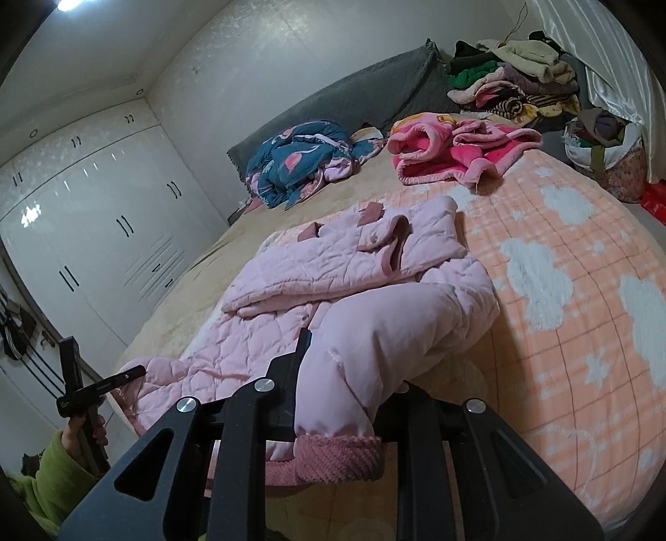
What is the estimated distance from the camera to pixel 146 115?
80.52 inches

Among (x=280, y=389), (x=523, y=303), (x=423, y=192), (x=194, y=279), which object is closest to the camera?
(x=280, y=389)

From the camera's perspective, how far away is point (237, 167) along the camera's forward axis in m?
2.283

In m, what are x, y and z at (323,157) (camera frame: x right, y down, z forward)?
(-0.045, -0.598, 1.212)

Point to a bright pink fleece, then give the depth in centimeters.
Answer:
(450, 150), 62.7 centimeters

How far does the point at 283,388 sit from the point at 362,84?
2.192 m

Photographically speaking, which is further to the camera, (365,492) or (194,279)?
(194,279)

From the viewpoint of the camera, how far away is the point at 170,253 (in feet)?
7.455

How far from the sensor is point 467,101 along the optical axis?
1176 millimetres

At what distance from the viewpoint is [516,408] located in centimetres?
16.7

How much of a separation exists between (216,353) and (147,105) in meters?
3.514

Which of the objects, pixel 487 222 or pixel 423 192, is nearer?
pixel 487 222

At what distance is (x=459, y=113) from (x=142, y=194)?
2979 millimetres

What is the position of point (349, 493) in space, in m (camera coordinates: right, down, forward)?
(0.017, 0.216, 0.182)

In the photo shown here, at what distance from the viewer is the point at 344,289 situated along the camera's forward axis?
1.272 feet

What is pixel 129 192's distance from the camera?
187.6 centimetres

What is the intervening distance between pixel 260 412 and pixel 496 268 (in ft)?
1.139

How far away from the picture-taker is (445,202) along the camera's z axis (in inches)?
16.54
